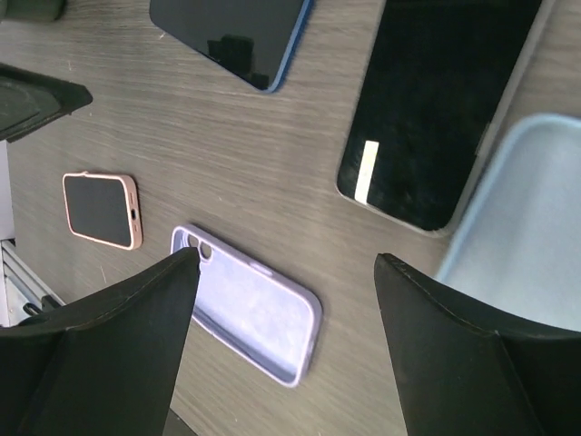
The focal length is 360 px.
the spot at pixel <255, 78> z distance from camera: 22.9 cm.
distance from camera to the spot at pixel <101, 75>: 35.8 cm.
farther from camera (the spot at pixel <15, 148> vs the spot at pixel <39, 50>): The spot at pixel <15, 148>.
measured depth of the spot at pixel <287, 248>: 24.6 cm.
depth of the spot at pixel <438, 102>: 16.6 cm.
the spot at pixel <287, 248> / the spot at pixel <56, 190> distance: 39.1 cm.
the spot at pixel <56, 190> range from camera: 47.3 cm.
